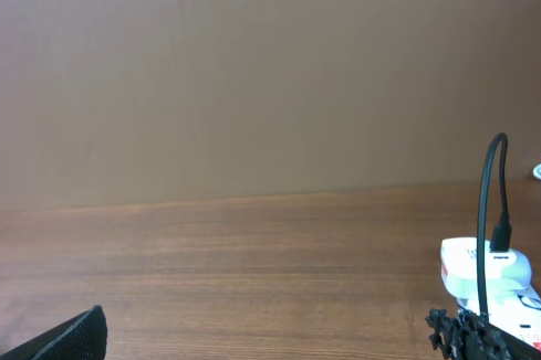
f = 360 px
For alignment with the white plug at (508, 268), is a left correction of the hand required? no
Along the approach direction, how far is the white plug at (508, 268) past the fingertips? 0.186 metres
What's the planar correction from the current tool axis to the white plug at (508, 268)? right 0.198 metres / down 0.114 metres
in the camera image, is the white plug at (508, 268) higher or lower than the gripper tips higher
